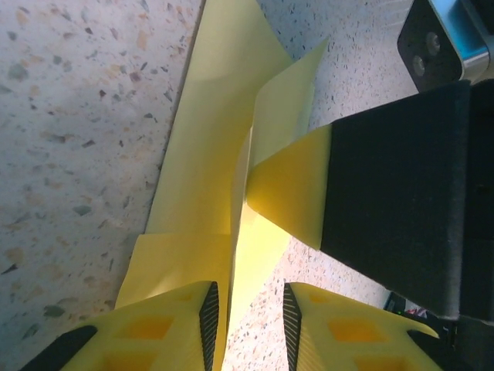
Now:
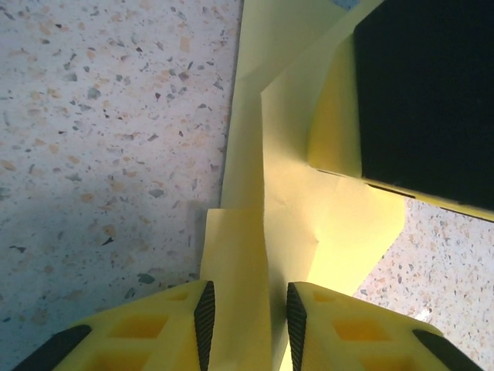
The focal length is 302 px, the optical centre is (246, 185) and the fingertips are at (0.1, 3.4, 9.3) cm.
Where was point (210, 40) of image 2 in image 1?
[169, 43]
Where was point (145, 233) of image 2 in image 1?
[61, 257]
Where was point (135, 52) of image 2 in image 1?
[83, 32]
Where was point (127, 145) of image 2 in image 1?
[55, 149]
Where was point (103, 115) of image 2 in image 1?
[28, 105]
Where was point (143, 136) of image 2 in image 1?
[78, 140]
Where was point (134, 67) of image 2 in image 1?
[79, 52]
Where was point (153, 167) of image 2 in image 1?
[84, 179]
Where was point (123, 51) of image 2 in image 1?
[69, 27]
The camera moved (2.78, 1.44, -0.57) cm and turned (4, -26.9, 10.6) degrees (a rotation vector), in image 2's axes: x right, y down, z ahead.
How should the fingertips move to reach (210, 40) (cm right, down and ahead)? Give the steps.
In image 1: (169, 43)
Lens distortion: small
With the camera's turn undone = (169, 43) rotated by (-4, 26.9, -10.6) degrees = (291, 74)
Shift in x = 291 - 210 = 81 px
Pixels from centre = 291 - 246 = 45 px
Depth = (focal length * move right - pixels from centre * move ahead) / shift = (302 * 2.78 - 45 * (-0.57)) / 81 = (839.56 - (-25.65)) / 81 = 865.21 / 81 = 10.7 cm
Right of the camera = (x - centre x) * depth / focal length = (210 - 246) * 10.7 / 302 = -1.3 cm
Down from the camera = (y - centre y) * depth / focal length = (40 - 185) * 10.7 / 302 = -5.1 cm
Offset = (right, down, depth) - fingertips = (-1.3, -5.1, 10.7) - (0.1, 3.4, 9.3) = (-1.4, -8.5, 1.4) cm
Would closing now pinch that exact spot? no
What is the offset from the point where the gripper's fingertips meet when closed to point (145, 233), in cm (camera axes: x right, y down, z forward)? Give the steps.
In image 1: (61, 257)
Lens distortion: small
With the camera's turn undone = (61, 257) rotated by (-4, 26.9, -10.6) degrees = (235, 285)
Shift in x = 235 - 145 = 90 px
Pixels from centre = 235 - 246 = -11 px
Depth = (focal length * move right - pixels from centre * move ahead) / shift = (302 * 2.78 - (-11) * (-0.57)) / 90 = (839.56 - 6.27) / 90 = 833.29 / 90 = 9.3 cm
Right of the camera = (x - centre x) * depth / focal length = (145 - 246) * 9.3 / 302 = -3.1 cm
Down from the camera = (y - centre y) * depth / focal length = (233 - 185) * 9.3 / 302 = 1.5 cm
Offset = (right, down, depth) - fingertips = (-3.1, 1.5, 9.3) - (0.1, 3.4, 9.3) = (-3.2, -1.9, 0.0) cm
Would closing now pinch that exact spot? maybe
